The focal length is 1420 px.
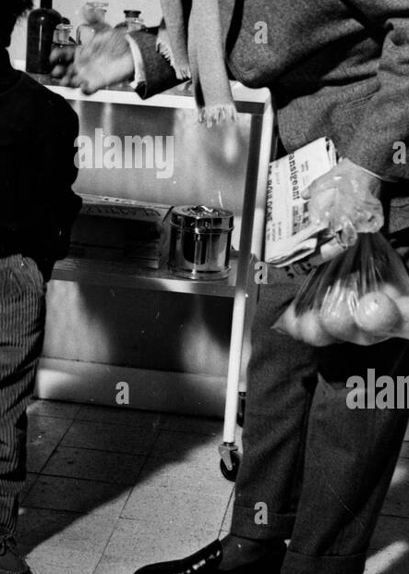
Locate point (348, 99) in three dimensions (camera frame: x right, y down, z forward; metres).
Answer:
(0.22, -0.29, 2.22)

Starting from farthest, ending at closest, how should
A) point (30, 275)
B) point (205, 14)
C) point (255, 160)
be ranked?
1. point (255, 160)
2. point (30, 275)
3. point (205, 14)

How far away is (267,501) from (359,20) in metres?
0.88

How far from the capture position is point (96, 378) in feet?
11.6

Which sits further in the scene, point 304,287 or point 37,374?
point 37,374

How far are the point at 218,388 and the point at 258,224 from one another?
0.47m

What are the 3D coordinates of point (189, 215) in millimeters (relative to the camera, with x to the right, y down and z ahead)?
(-33, -161, 3210)

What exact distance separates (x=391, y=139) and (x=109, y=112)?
56.5 inches

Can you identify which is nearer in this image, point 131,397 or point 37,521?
point 37,521

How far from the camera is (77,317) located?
3523mm

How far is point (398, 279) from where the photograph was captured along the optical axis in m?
2.23

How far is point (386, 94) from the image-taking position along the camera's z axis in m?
2.08

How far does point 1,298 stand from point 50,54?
25.1 inches

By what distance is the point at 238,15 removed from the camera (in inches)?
85.3

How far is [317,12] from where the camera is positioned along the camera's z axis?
6.97ft

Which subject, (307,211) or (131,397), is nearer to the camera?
(307,211)

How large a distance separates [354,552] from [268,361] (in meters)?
0.34

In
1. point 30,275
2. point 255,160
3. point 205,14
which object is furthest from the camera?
point 255,160

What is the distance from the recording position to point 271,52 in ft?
7.14

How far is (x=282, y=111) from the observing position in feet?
7.61

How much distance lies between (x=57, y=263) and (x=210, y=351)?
466mm

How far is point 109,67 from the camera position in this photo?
2.53 metres

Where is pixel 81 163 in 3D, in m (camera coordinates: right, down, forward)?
(-0.30, -0.31, 3.50)
